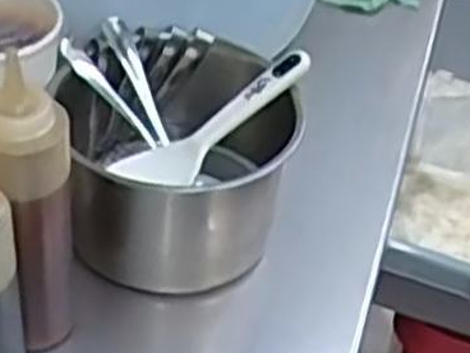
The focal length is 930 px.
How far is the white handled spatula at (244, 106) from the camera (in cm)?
66.7
